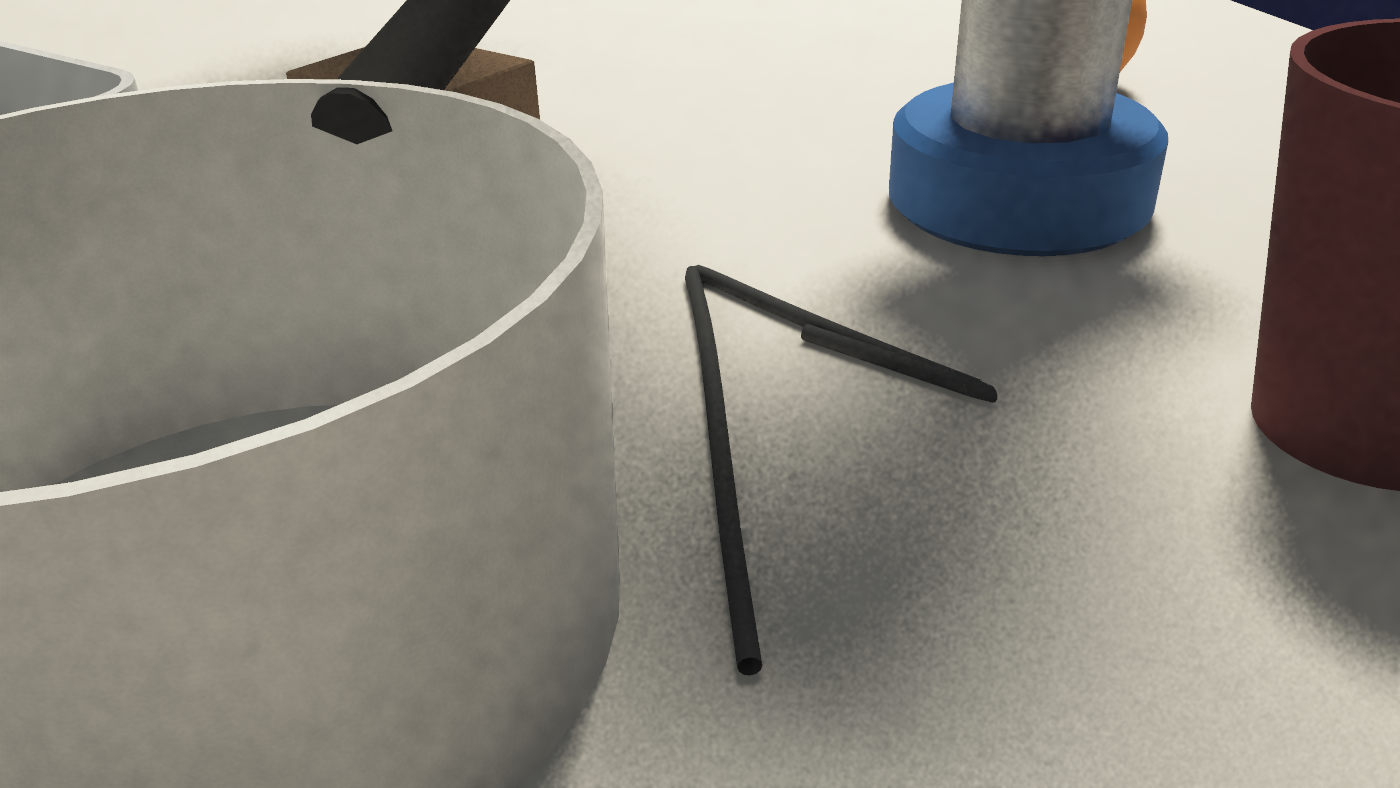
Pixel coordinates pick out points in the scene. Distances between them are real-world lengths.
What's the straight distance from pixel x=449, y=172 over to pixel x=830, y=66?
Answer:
About 0.358 meters
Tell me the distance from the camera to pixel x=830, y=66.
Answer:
About 0.592 meters
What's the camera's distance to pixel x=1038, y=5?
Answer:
About 0.375 meters
